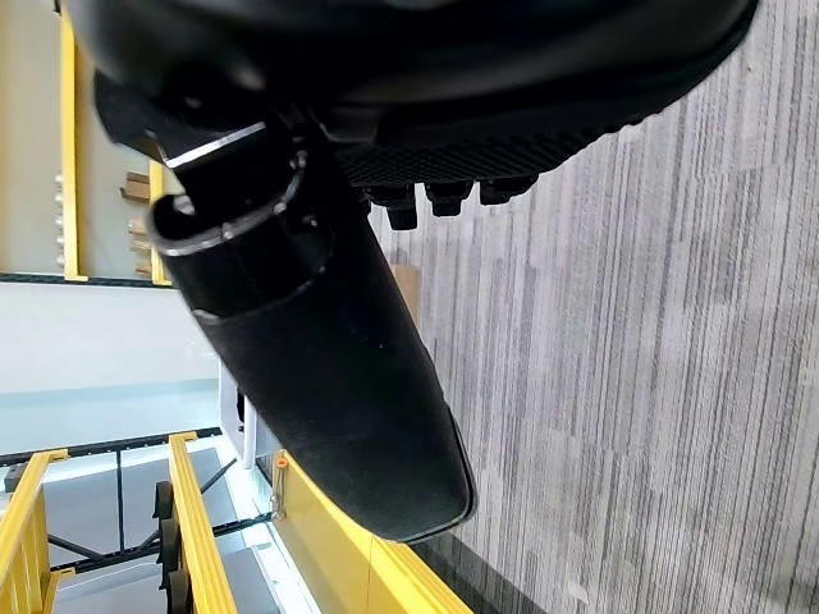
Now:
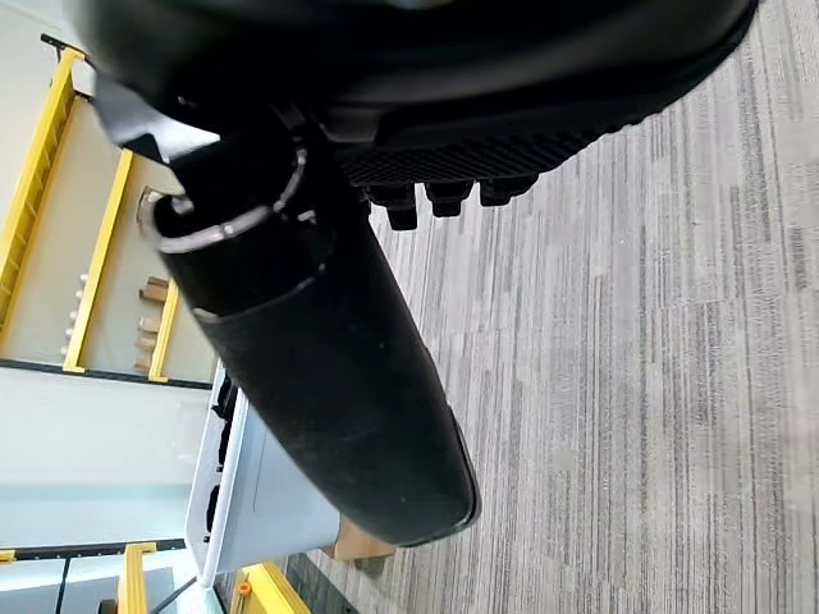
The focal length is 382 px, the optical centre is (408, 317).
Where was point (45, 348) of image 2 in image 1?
[39, 259]
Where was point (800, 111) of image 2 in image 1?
out of view
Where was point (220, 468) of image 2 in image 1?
hidden
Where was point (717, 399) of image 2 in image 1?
[733, 286]
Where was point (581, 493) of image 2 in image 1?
[585, 376]
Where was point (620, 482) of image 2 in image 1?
[623, 367]
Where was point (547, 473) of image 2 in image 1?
[552, 360]
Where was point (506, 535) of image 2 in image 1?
[511, 413]
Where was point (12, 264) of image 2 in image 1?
out of view
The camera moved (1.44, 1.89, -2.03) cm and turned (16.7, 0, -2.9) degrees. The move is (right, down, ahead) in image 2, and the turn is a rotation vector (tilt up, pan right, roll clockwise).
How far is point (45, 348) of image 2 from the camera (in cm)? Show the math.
Same point in image 1: (39, 259)
Lens distortion: small
Without the rotation = (39, 259) rotated by (-16.7, 0, 2.9) degrees = (43, 353)
Parallax in y = 353 − 348 = 5 px, too small to triangulate
Depth by eye ≈ 205.6 cm
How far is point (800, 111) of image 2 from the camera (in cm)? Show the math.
Same point in image 1: out of view, so can't triangulate
Depth by eye ≈ 52.6 cm
